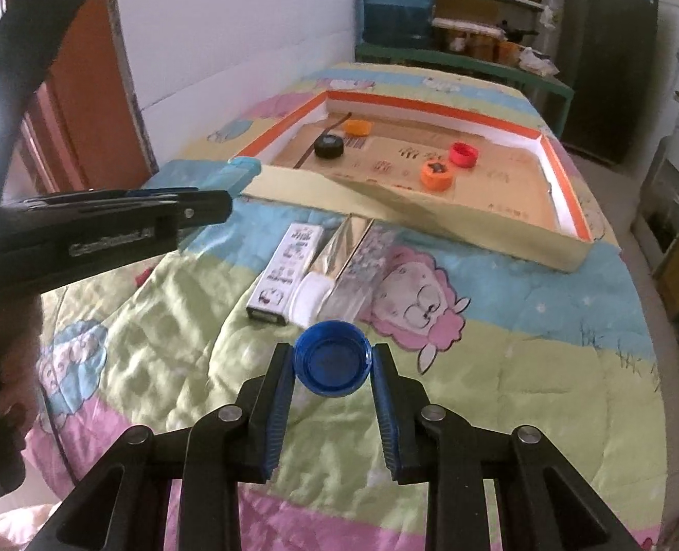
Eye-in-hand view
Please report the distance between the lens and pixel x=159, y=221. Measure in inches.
3.7 inches
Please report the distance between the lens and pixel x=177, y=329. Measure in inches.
6.9 inches
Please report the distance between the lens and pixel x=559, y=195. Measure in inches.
9.8 inches
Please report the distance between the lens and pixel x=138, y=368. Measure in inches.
6.1 inches
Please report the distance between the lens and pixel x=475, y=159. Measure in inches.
11.1 inches
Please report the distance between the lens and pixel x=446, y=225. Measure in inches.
8.5 inches
